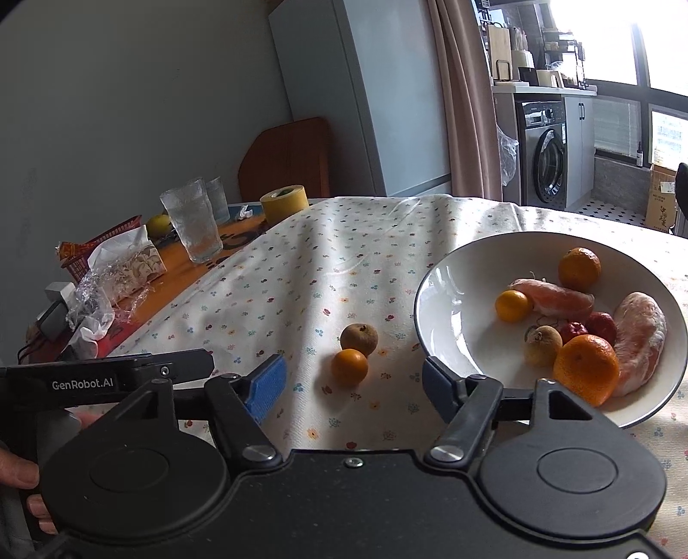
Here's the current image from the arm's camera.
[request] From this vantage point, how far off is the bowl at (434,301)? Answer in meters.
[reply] Around 0.220 meters.
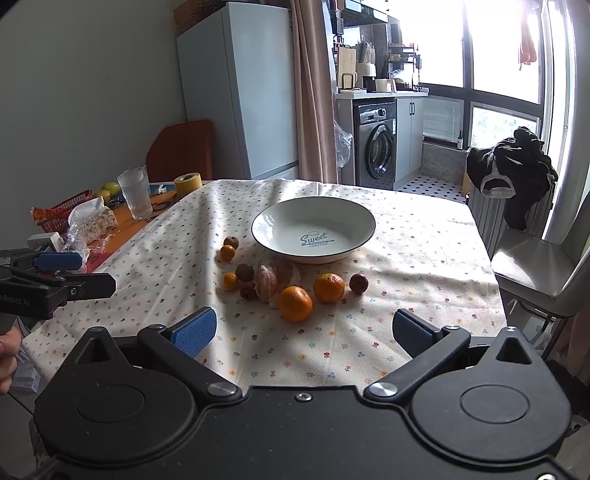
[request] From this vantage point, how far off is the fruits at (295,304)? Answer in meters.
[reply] Around 0.310 meters.
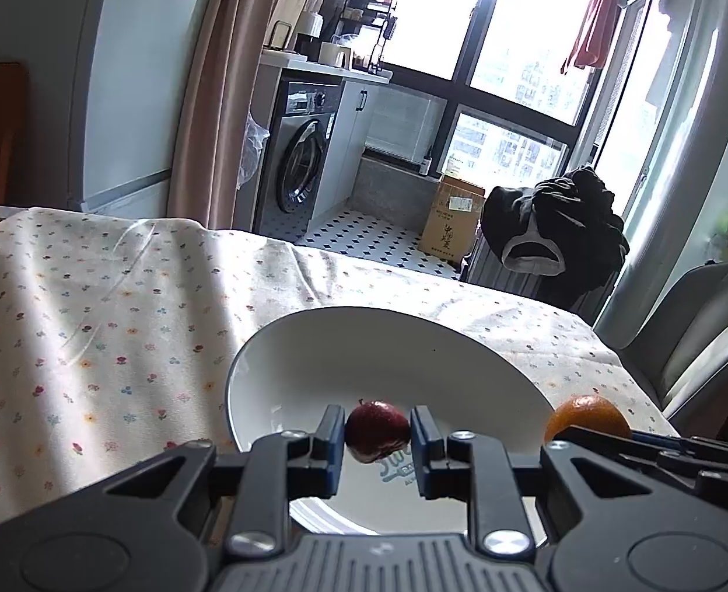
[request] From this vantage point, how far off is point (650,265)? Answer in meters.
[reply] Around 1.072 meters.
